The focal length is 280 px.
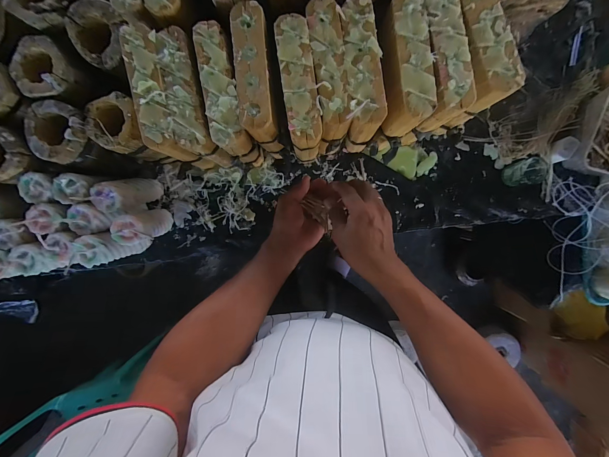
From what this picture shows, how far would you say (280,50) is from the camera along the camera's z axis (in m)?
0.366

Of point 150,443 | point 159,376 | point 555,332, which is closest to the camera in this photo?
point 150,443

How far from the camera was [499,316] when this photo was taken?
1.360 m

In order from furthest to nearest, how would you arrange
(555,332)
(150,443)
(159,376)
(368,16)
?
(555,332)
(368,16)
(159,376)
(150,443)

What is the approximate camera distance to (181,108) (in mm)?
378

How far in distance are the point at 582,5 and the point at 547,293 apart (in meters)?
0.636

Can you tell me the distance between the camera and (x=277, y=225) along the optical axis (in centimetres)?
44.0

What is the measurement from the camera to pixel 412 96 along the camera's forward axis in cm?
36.7

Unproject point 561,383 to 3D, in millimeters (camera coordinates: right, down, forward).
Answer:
(1011, 609, 1083)

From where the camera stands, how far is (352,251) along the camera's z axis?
0.377 m

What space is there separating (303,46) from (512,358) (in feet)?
5.428

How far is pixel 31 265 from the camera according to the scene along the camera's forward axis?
47.3 cm

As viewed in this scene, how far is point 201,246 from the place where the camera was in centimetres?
60.1

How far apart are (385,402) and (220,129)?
36.5 centimetres

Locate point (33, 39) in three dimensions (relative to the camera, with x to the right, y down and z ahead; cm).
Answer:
(-41.3, -28.8, 42.0)

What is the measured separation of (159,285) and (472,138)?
147.6 cm

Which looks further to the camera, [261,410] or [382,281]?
[382,281]

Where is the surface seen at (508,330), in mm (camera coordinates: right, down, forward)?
(998, 499, 1346)

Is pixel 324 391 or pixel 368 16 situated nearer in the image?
pixel 324 391

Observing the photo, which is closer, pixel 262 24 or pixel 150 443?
pixel 150 443

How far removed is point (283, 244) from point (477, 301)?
53.69 inches

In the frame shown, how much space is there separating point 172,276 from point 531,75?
1.546 metres

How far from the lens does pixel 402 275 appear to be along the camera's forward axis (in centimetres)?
36.6
